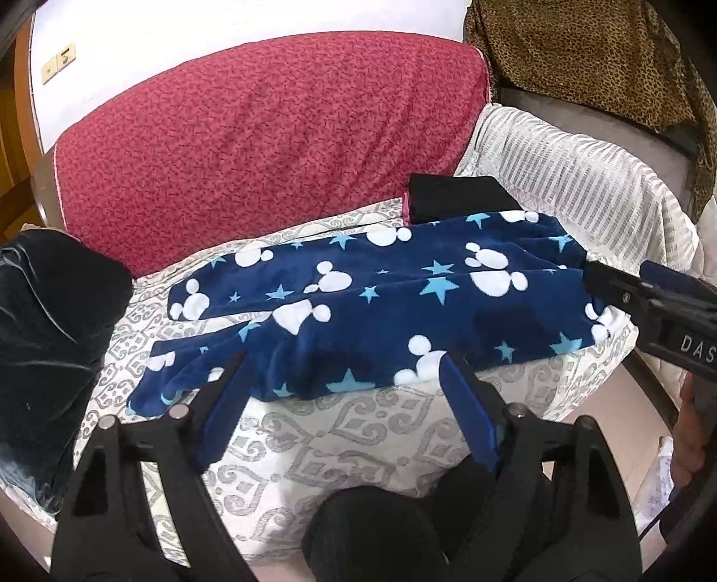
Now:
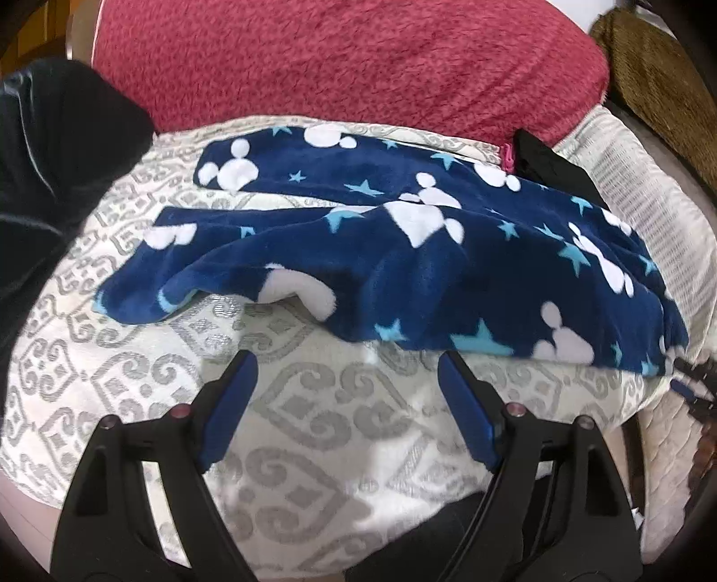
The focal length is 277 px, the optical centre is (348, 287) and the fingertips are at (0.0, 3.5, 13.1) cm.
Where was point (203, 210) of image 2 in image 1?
[178, 339]
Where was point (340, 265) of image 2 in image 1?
[251, 360]
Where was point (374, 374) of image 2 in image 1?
[281, 418]
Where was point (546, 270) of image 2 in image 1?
[410, 310]
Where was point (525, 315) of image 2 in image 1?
[390, 353]
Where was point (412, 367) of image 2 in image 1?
[310, 409]
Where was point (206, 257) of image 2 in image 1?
[182, 371]
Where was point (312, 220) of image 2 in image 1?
[233, 335]
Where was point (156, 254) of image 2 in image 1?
[156, 374]
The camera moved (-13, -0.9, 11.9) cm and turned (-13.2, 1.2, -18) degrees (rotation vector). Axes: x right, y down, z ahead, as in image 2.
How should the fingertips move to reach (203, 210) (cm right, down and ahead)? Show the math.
Match in image 1: (178, 339)
Lens distortion: too large to triangulate
Estimated depth: about 26.0 cm
Right of the camera: about -15.6 cm
Down from the camera: about -8.3 cm
From the fingertips = (right, down, depth) - fingertips = (-15.6, -8.3, 26.0) - (0.0, 3.5, 13.1) = (-15.6, -11.8, 12.9) cm
Between the fingers? no
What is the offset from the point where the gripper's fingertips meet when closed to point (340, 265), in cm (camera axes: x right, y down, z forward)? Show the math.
Match in image 1: (251, 360)
Lens distortion: too large to triangulate
Estimated depth: about 20.3 cm
Right of the camera = (x - centre x) * depth / focal length = (340 - 348) * 20.3 / 277 = -0.6 cm
Down from the camera = (y - centre y) * depth / focal length = (265 - 287) * 20.3 / 277 = -1.6 cm
From the fingertips = (right, down, depth) - fingertips = (-0.6, -1.6, 20.3) - (0.0, 3.5, 13.1) = (-0.6, -5.1, 7.2) cm
Between the fingers? no
